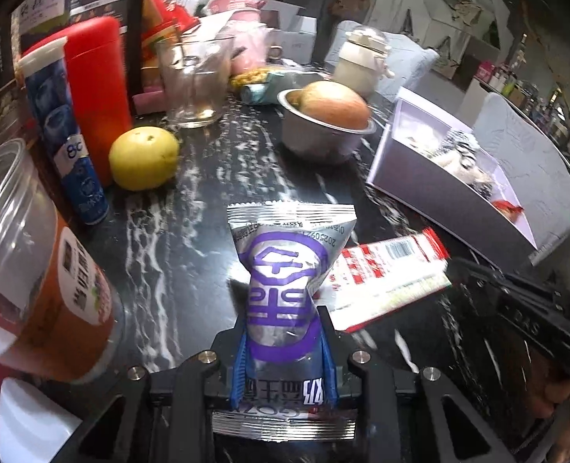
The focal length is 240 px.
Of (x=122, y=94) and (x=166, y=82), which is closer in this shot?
(x=122, y=94)

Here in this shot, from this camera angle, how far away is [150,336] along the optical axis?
11.1 cm

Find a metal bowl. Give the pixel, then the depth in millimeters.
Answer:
(318,134), 194 millimeters

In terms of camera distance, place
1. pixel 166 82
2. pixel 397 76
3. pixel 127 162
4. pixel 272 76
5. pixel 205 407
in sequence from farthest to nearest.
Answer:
pixel 397 76 > pixel 272 76 > pixel 166 82 > pixel 127 162 > pixel 205 407

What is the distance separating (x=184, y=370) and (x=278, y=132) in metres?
0.26

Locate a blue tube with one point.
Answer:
(64,142)

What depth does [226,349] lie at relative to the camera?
7.9cm

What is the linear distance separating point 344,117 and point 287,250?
6.06 inches

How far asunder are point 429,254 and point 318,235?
13.4 cm

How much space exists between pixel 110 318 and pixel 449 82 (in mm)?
2481

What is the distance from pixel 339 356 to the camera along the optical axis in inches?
3.01

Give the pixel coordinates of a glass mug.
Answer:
(193, 87)

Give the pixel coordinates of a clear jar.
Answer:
[29, 266]

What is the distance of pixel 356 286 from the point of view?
0.497 feet

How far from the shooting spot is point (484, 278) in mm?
127

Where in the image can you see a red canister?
(99, 87)

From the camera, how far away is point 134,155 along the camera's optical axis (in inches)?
5.47

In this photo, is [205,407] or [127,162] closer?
[205,407]

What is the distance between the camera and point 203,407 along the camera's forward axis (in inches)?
2.02

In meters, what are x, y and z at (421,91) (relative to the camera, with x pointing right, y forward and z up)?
(1.290, 1.720, 1.360)

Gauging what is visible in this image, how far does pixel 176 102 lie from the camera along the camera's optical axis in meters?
0.21

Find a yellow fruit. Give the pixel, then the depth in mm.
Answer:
(142, 157), 142 mm

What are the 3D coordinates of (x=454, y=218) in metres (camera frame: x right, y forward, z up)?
(0.175, 0.202, 0.017)
